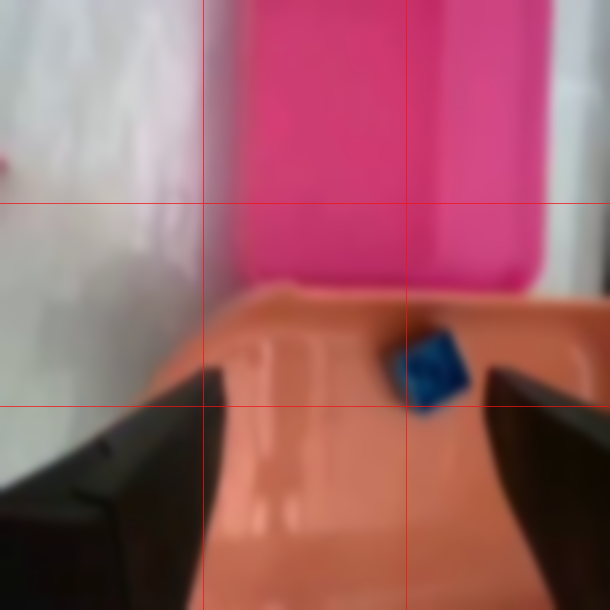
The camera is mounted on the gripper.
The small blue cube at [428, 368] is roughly 3.6 cm across.
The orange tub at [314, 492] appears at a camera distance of 26.9 cm.
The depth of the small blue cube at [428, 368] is 26.0 cm.
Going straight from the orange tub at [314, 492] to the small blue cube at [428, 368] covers 8.2 cm.
